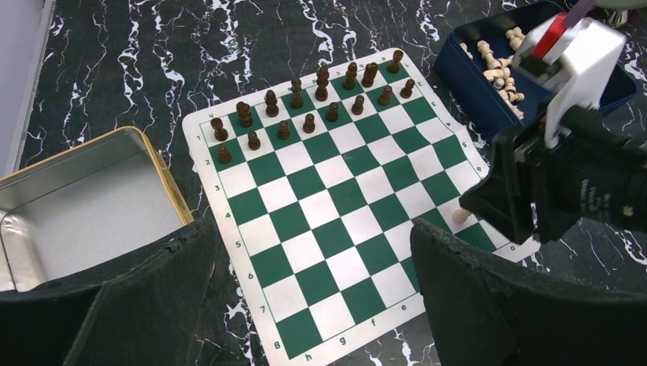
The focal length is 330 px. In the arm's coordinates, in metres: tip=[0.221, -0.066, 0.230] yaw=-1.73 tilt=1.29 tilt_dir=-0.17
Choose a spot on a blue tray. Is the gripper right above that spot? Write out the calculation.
Blue tray: pixel (459, 70)
Where the gripper would land: (302, 286)
Gap right in the image: about 0.201 m
Gap up in the image: about 0.272 m
Image right, in the arm's axes = (cos(yaw), sin(yaw)) = (cos(-1.73), sin(-1.73)) = (-0.159, -0.987)
Image up, in the arm's axes = (-sin(yaw), cos(yaw)) = (0.987, -0.159)
Move = gap right * image right + gap up * image up = 0.201 * (-0.159, -0.987) + 0.272 * (0.987, -0.159) = (0.237, -0.242) m
Goal = tip + move = (0.221, -0.066) + (0.237, -0.242) = (0.458, -0.308) m
Distance to move = sqrt(0.237^2 + (-0.242)^2) = 0.339 m
Lined up (within 0.02 m)? 0.339 >= 0.02, so no
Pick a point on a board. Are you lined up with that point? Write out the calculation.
Board: pixel (317, 197)
Where the gripper would land: (302, 286)
Gap right in the image: about 0.016 m
Gap up in the image: about 0.101 m
Image right, in the arm's axes = (cos(yaw), sin(yaw)) = (cos(-1.73), sin(-1.73)) = (-0.159, -0.987)
Image up, in the arm's axes = (-sin(yaw), cos(yaw)) = (0.987, -0.159)
Move = gap right * image right + gap up * image up = 0.016 * (-0.159, -0.987) + 0.101 * (0.987, -0.159) = (0.097, -0.032) m
Goal = tip + move = (0.221, -0.066) + (0.097, -0.032) = (0.318, -0.098) m
Distance to move = sqrt(0.097^2 + (-0.032)^2) = 0.102 m
Lined up (within 0.02 m)? 0.102 >= 0.02, so no
